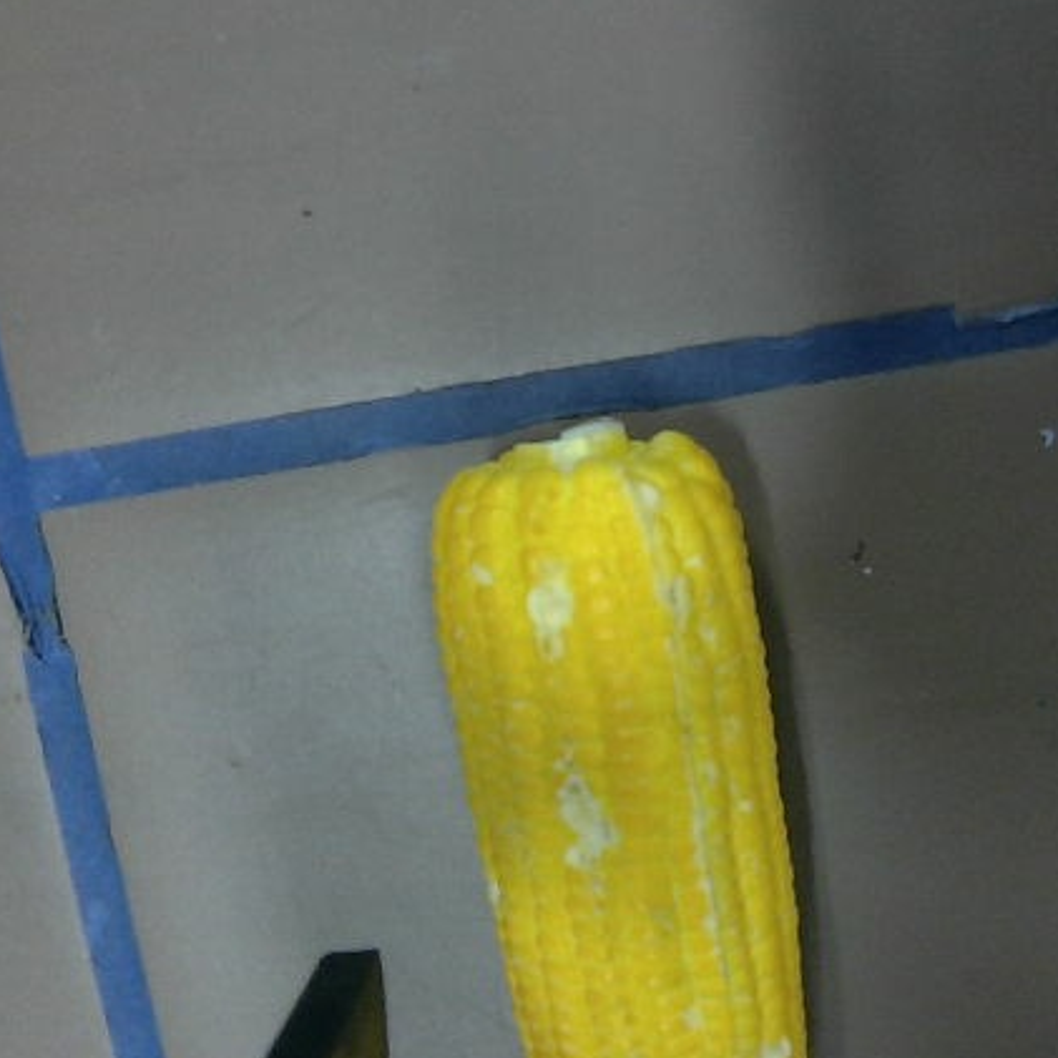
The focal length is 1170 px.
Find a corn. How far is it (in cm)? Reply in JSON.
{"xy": [596, 609], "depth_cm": 16.5}
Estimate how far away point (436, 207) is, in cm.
20.5
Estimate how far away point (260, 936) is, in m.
0.224
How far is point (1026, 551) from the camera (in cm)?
21.0
